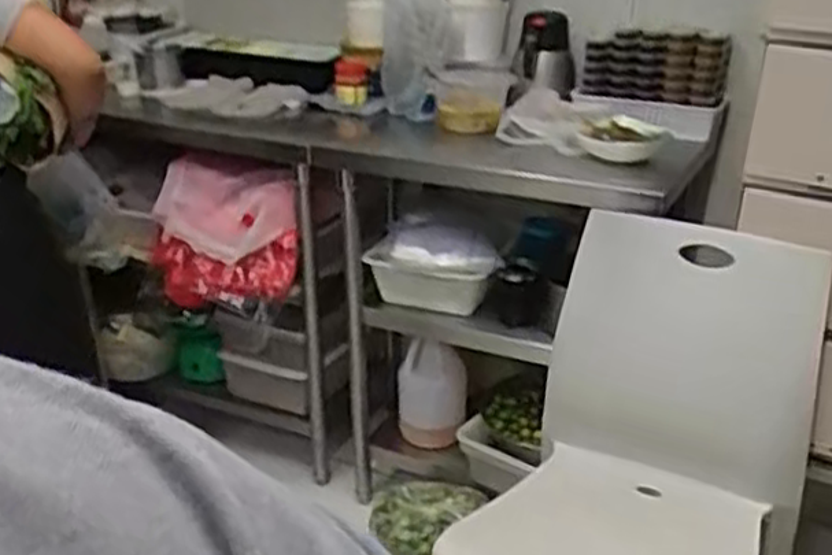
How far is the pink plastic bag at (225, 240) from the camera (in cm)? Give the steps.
Opposite edges: (197, 152), (197, 307)
True size ≈ 30.6 cm
Apparent size = 307 − 152 = 155 px
Focal length ≈ 930 px
Depth = focal length × true size ÷ apparent size = 930 × 30.6 ÷ 155 = 183.6 cm
